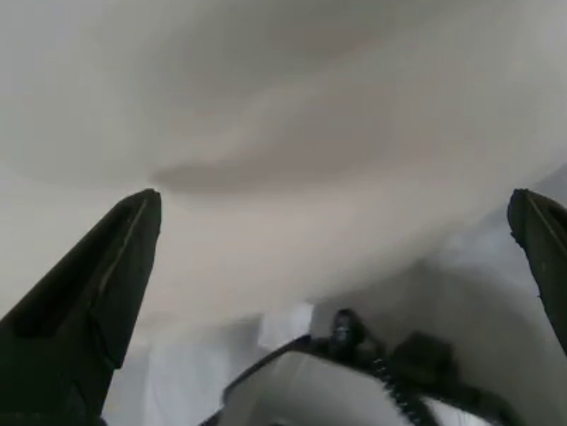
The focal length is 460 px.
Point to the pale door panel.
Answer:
(276, 74)

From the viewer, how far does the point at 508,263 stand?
0.619 metres

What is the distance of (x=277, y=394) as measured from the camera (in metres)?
0.542

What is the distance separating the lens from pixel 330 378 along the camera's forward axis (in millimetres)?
506

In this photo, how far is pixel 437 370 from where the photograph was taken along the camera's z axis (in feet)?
1.627

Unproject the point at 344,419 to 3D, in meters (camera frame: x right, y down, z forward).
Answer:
(0.066, 0.223, 0.495)

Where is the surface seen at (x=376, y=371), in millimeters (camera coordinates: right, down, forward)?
(98, 167, 481)

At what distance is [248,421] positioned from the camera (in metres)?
0.552

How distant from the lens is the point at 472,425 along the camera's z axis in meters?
0.423

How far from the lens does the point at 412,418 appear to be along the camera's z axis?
1.463 feet

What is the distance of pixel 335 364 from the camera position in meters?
0.505
